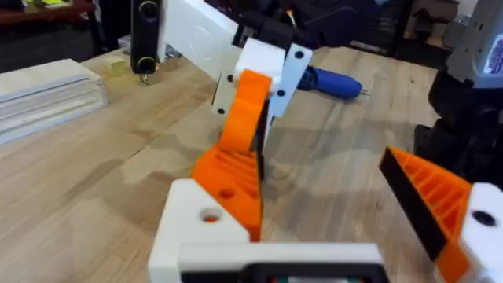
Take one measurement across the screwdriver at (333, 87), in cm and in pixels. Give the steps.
True size ≈ 4.7 cm
Edge pixels: (332, 96), (337, 74)
Size in the image = sqrt((337 - 332)^2 + (96 - 74)^2) = 23 px
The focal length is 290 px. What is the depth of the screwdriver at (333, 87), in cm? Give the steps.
Depth = focal length * true size / size in the image = 290 * 4.7 / 23 = 59.3 cm
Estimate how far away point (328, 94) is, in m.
0.628
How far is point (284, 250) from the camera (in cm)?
8.7
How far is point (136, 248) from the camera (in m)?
0.300
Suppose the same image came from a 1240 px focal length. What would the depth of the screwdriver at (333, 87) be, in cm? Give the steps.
Depth = focal length * true size / size in the image = 1240 * 4.7 / 23 = 253.4 cm
